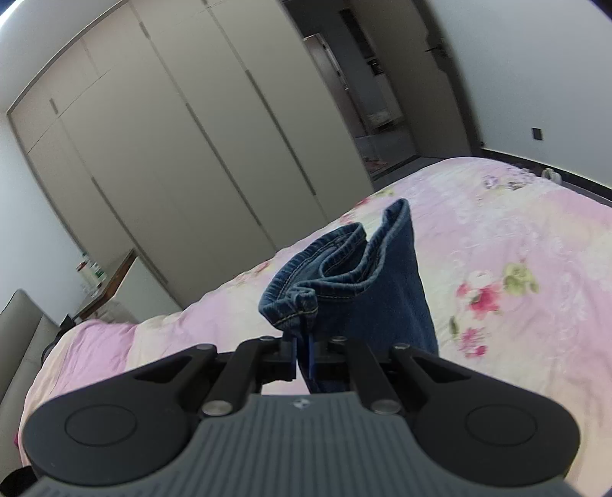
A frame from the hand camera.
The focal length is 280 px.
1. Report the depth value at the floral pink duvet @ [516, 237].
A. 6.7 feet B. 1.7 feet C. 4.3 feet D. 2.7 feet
B.
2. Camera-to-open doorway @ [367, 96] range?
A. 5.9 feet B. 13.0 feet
B.
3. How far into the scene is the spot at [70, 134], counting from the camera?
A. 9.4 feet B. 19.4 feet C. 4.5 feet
C.
